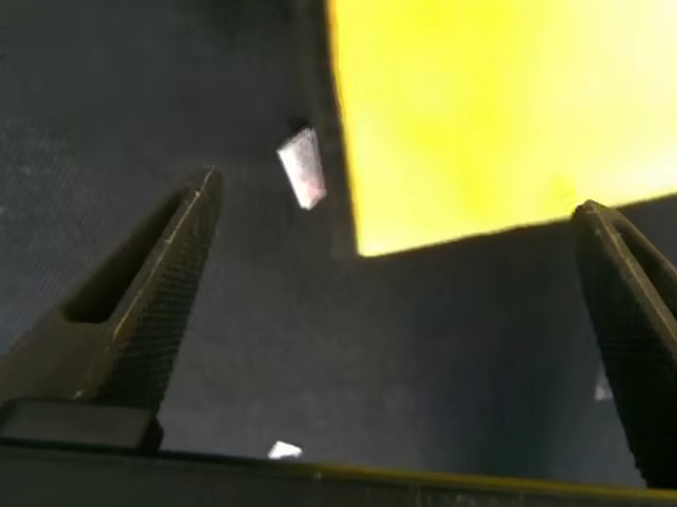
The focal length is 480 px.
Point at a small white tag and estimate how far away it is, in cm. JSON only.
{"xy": [303, 167], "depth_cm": 16.7}
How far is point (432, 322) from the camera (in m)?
0.206
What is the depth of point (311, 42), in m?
0.150
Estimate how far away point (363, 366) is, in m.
0.212
